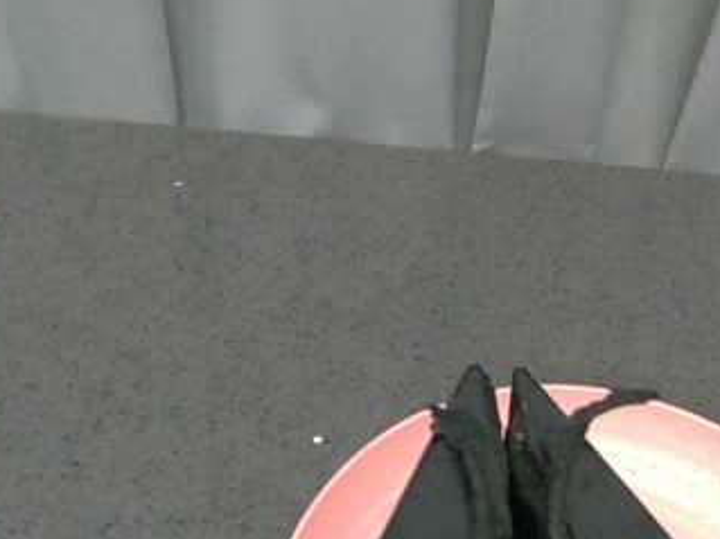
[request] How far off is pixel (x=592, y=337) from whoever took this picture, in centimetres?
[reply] 46.0 centimetres
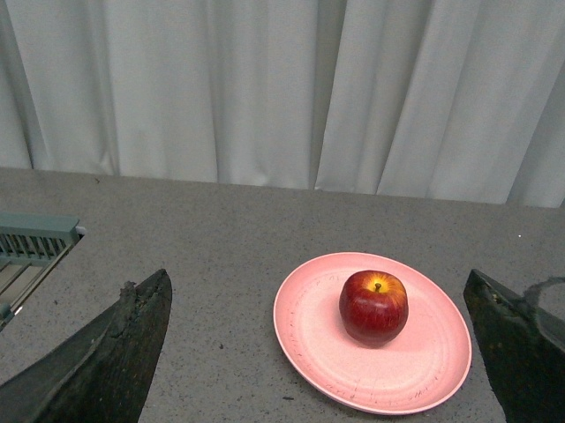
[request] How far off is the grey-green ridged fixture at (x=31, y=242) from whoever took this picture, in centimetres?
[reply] 59.3 centimetres
